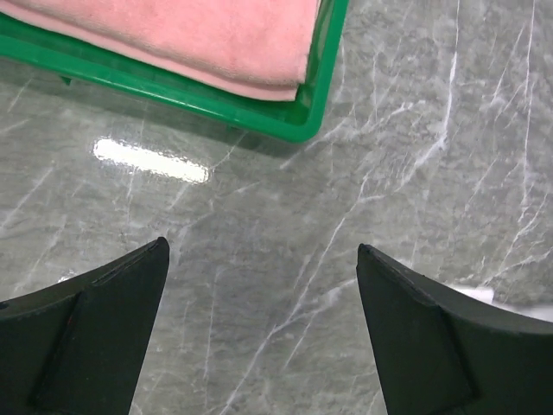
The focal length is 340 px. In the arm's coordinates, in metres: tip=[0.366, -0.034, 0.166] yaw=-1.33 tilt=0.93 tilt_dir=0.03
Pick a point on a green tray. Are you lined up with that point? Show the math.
Green tray: pixel (22, 43)
Where the gripper would land if lowered straight down: (222, 233)
Offset right in the image ≈ -0.130 m
Offset up in the image ≈ 0.117 m
Image right, in the arm's axes = (cos(yaw), sin(yaw)) = (cos(-1.33), sin(-1.33)) = (0.238, -0.971)
Image up, in the arm's axes = (-sin(yaw), cos(yaw)) = (0.971, 0.238)
Move = offset right × image right + offset up × image up = -0.130 × (0.238, -0.971) + 0.117 × (0.971, 0.238) = (0.083, 0.154) m
New position = tip + move = (0.366, -0.034) + (0.083, 0.154) = (0.449, 0.120) m
Distance to move = √(0.083² + 0.154²) = 0.175 m
Lined up (within 0.02 m)? 0.175 ≥ 0.02, so no
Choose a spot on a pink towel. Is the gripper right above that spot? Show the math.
Pink towel: pixel (244, 47)
Where the gripper would land if lowered straight down: (222, 233)
Offset right in the image ≈ 0.011 m
Offset up in the image ≈ 0.147 m
Image right, in the arm's axes = (cos(yaw), sin(yaw)) = (cos(-1.33), sin(-1.33)) = (0.238, -0.971)
Image up, in the arm's axes = (-sin(yaw), cos(yaw)) = (0.971, 0.238)
Move = offset right × image right + offset up × image up = 0.011 × (0.238, -0.971) + 0.147 × (0.971, 0.238) = (0.145, 0.024) m
New position = tip + move = (0.366, -0.034) + (0.145, 0.024) = (0.511, -0.010) m
Distance to move = √(0.145² + 0.024²) = 0.147 m
Lined up (within 0.02 m)? 0.147 ≥ 0.02, so no
